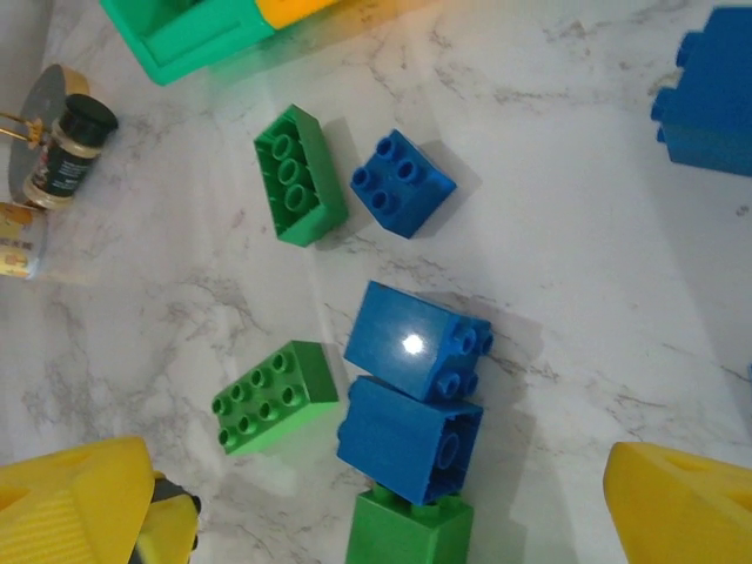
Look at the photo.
In the camera's view, would moving the gripper a little to the left bring it sideways nearer to the green brick seen at <288, 390>? Yes.
A tight bounding box around the green lego seen at <301, 182> must grow to also include the blue square brick seen at <421, 347>. Which side edge has to be pushed outward, the left or right one? Right.
If the blue square brick seen at <421, 347> had been mistakenly moved to exactly where the green lego seen at <301, 182> is, which way would it need to go back in the image, right or left? Right.
